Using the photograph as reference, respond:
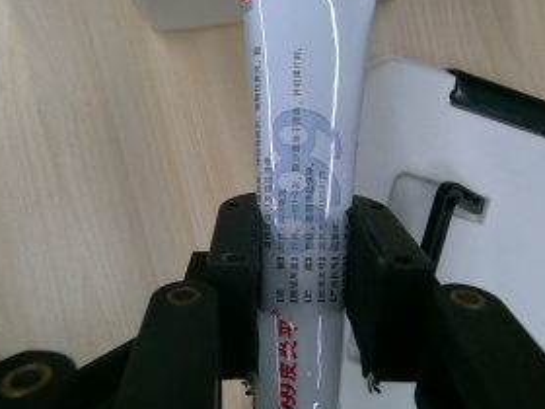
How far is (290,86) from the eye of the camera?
3.45 inches

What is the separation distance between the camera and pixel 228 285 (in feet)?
0.248

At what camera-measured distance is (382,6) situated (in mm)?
260

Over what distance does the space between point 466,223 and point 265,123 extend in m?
0.196

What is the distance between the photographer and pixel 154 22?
0.733 ft

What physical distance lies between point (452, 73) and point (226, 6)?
13.3cm

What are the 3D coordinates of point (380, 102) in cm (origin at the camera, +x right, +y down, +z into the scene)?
(6.0, -5.7, 23.6)

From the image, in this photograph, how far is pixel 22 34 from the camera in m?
0.230

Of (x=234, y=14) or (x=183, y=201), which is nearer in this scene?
(x=234, y=14)

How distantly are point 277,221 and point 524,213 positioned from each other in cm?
21.7

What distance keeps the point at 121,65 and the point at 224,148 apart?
0.250 ft

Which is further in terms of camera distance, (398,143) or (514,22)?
(514,22)

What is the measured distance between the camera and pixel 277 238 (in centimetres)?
9.3

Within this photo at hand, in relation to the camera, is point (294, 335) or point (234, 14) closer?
point (294, 335)

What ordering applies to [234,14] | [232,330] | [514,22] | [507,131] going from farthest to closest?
[514,22] > [507,131] > [234,14] > [232,330]

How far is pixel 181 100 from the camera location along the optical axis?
245 millimetres

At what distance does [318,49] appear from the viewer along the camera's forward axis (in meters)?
0.086

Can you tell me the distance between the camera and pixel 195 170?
24.8 centimetres

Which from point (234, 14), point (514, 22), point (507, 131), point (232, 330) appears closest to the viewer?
point (232, 330)

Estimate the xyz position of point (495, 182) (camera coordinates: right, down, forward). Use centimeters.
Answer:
(12.9, -1.3, 24.8)

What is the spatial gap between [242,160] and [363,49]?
167mm

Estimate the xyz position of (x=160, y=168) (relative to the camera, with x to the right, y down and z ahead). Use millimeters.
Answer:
(-66, -21, 245)

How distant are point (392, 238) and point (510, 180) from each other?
20.3 centimetres
